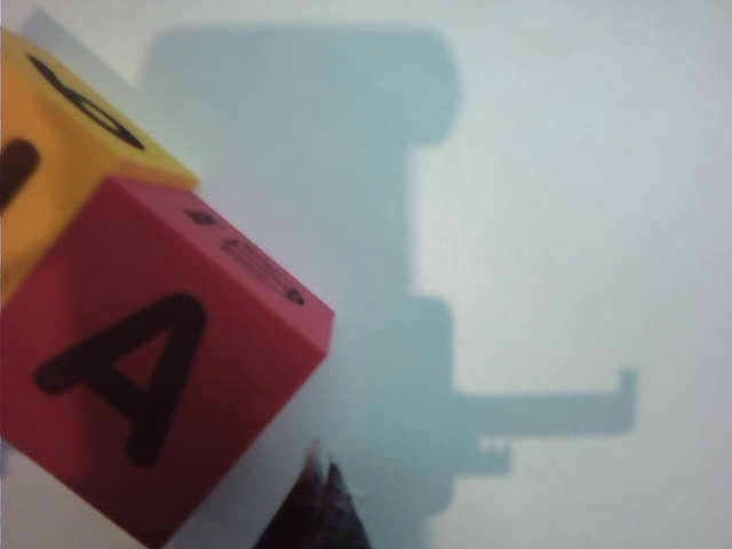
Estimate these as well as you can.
From this vantage point, how far off is the pink-red block seen at [160, 366]? Answer: 95mm.
Tell me the distance from the viewpoint to point [337, 379]. Answer: 148mm.
Estimate how far from the lens point [213, 455] is. Answer: 97mm.
I'd like the distance from the camera to point [649, 224]. Answer: 150mm.
Depth estimate for point [359, 203], please. Answer: 144mm.
